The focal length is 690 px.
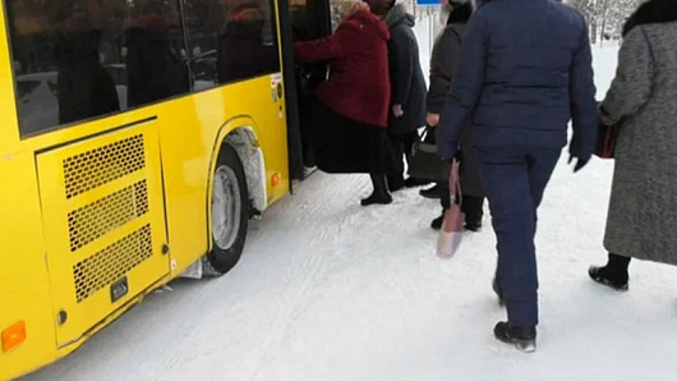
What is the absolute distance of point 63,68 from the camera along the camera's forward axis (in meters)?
2.89

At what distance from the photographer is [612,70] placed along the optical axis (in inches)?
648

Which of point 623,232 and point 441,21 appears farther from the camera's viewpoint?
point 441,21

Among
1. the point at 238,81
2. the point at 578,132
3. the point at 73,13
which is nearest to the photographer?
the point at 73,13

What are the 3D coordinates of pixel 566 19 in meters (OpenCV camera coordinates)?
(1.07, -0.80, 3.19)

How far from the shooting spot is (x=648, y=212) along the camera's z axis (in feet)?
12.1

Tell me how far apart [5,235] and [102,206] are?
0.58 metres

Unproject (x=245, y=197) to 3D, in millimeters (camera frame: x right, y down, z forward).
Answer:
(-677, 48, 5008)

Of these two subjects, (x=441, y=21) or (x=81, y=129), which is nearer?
(x=81, y=129)

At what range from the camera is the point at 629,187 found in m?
3.76

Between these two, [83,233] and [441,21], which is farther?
[441,21]

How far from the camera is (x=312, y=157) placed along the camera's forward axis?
6182mm

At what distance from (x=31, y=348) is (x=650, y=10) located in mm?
3323

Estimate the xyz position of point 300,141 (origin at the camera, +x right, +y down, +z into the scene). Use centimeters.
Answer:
(-33, -43, 591)

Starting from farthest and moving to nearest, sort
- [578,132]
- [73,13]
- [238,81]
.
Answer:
[238,81] → [578,132] → [73,13]

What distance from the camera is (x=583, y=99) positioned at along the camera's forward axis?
11.0ft

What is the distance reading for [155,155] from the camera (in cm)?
358

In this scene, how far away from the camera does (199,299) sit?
437 centimetres

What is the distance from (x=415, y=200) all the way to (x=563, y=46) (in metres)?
3.31

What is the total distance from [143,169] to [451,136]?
1.56 metres

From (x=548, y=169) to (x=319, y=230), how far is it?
2578mm

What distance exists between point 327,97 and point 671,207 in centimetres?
298

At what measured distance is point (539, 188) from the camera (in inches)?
137
